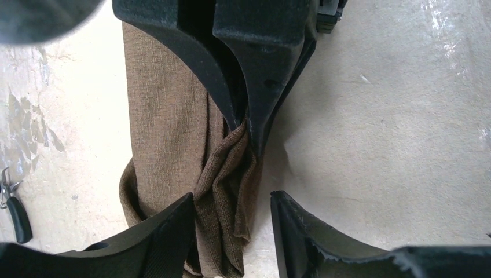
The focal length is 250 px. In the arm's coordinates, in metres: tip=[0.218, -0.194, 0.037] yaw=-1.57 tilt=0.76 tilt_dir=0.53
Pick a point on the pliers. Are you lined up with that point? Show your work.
Pliers: pixel (22, 226)
Spot straight below the gripper: (236, 183)
Error right in the picture ≈ -0.305 m
Error up in the picture ≈ -0.111 m
Picture right, in the arm's axes = (cos(yaw), sin(yaw)) = (cos(-1.57), sin(-1.57)) = (0.001, -1.000)
Picture up, in the arm's axes = (-sin(yaw), cos(yaw)) = (1.000, 0.001)
Move = error right × picture right + error up × picture up = -0.305 × (0.001, -1.000) + (-0.111) × (1.000, 0.001) = (-0.111, 0.305) m
New position = tip + move = (0.218, -0.194) + (-0.111, 0.305) = (0.107, 0.111) m
Distance to move = √((-0.111)² + 0.305²) = 0.325 m
Lined up (within 0.02 m)? 0.325 ≥ 0.02, so no
